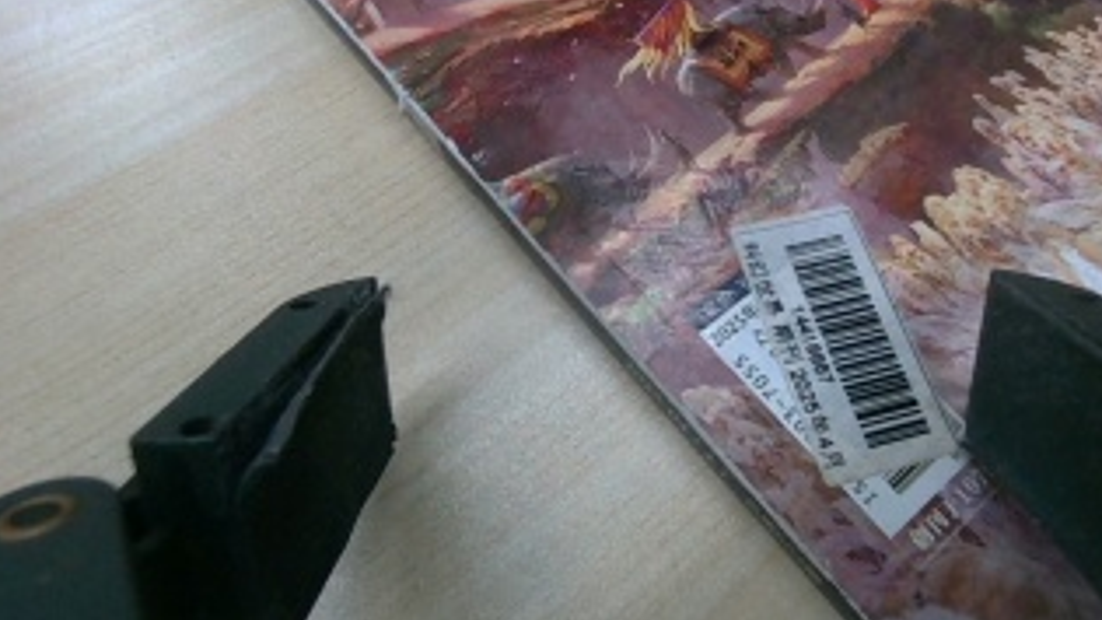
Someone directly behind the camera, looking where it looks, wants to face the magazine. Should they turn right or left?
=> right
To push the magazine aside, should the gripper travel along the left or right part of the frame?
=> right
